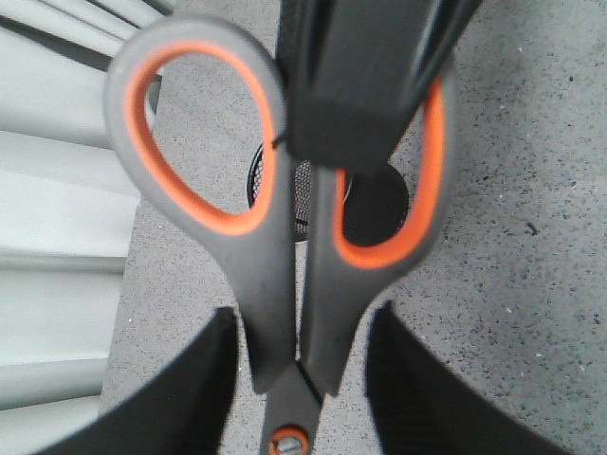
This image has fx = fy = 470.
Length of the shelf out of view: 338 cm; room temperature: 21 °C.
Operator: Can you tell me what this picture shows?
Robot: A black gripper is up close to a pair of grey and orange scissors above a speckled grey surface.
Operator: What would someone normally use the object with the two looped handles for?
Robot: Cutting things like paper
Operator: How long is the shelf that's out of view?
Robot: 338 cm
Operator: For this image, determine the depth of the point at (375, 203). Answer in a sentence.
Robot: The depth of the point at (375, 203) is 0.350m.
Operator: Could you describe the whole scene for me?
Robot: Grey scissors with orange-lined handles fill the middle of the view, with a black gripper reaching in from the top. Behind them is a speckled grey surface with dark round objects on it, and pale, rounded ridged shapes run along the left side. Part of the lower area looks blurred.
